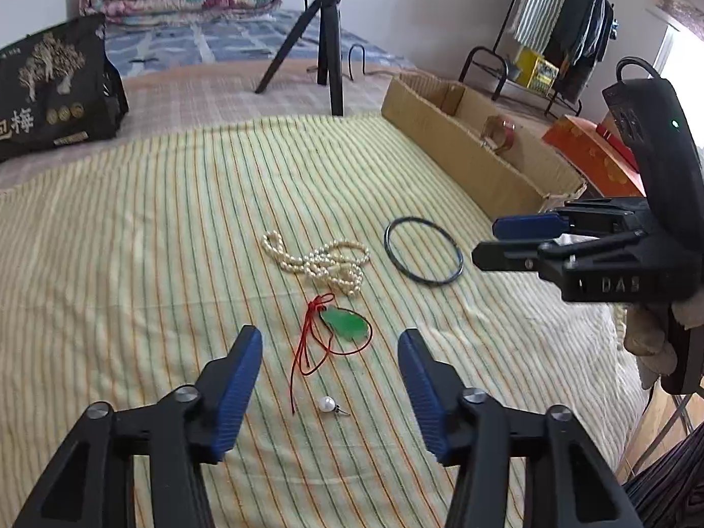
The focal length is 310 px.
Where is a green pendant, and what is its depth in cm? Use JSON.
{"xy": [346, 324], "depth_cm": 18.9}
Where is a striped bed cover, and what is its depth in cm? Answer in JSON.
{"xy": [101, 279], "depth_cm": 17.0}
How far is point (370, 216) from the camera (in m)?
0.26
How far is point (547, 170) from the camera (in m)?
0.35
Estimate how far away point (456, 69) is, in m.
1.89
